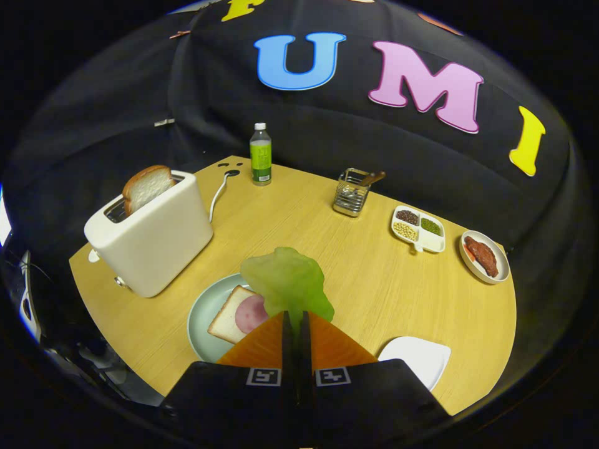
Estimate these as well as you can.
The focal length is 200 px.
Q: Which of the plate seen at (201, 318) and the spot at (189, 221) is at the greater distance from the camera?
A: spot at (189, 221)
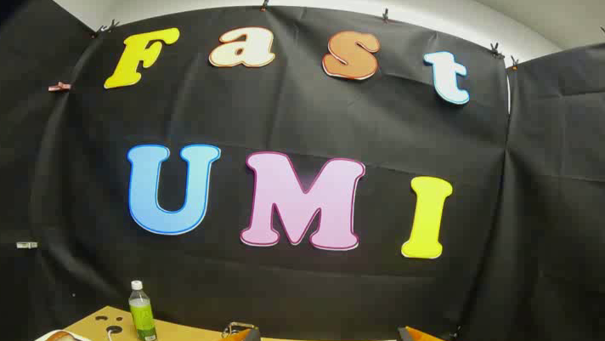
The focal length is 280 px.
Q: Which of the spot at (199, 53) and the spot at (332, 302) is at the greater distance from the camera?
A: spot at (199, 53)
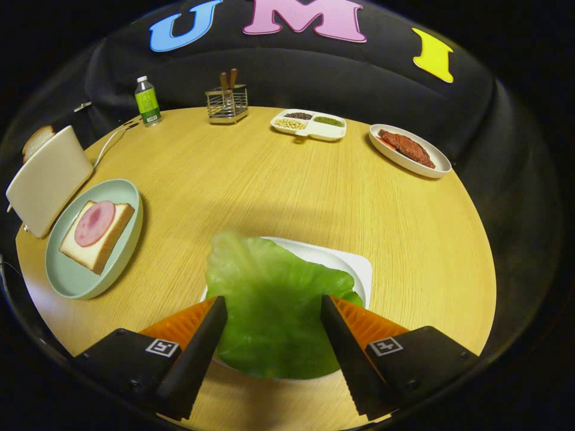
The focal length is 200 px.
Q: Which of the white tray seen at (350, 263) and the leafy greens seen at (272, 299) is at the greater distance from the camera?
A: white tray
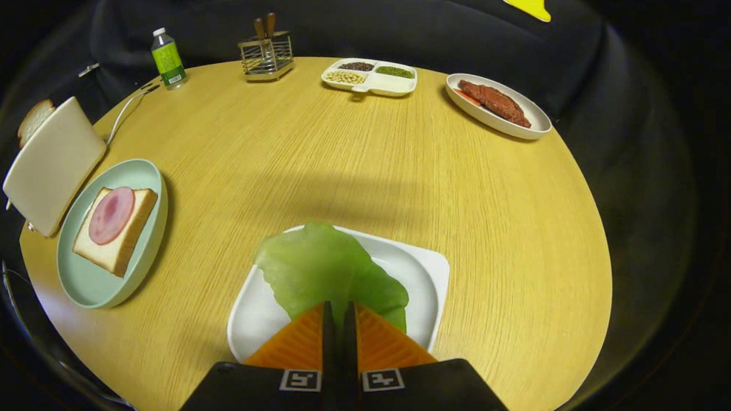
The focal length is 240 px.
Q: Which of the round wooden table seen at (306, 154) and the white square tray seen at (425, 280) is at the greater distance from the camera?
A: round wooden table
